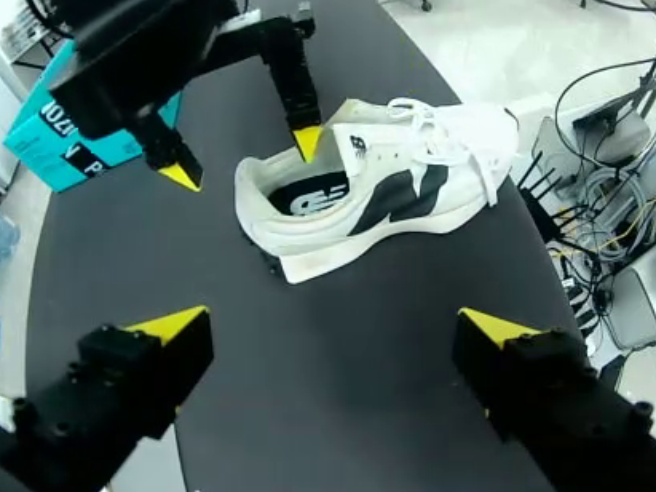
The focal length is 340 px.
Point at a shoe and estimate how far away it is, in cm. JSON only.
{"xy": [385, 181], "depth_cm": 26.0}
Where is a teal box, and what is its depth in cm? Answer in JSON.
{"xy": [63, 133], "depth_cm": 38.1}
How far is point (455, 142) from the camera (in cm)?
28.0
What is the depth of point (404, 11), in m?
1.954
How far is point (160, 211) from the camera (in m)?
0.395
